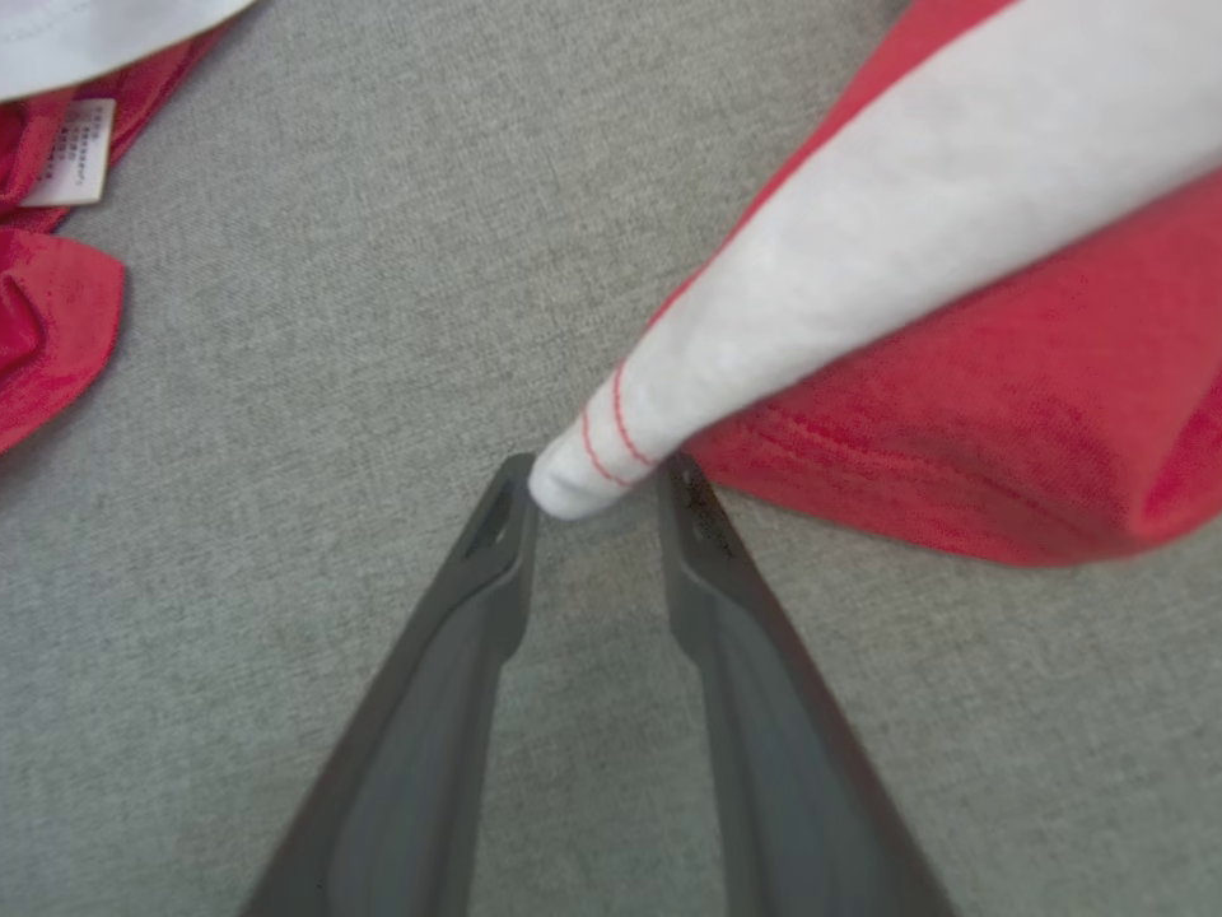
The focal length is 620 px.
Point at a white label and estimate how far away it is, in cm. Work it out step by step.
Pixel: (69, 153)
Opposite edges: (59, 206), (113, 99)
Size in pixels = √((113 − 59)² + (206 − 99)²) = 120 px
Physical size ≈ 2.8 cm
Depth = focal length × physical size ÷ size in pixels = 620 × 2.8 ÷ 120 = 14.5 cm
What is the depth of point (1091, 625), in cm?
9.9
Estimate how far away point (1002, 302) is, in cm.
7.8
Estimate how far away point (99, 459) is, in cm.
12.9
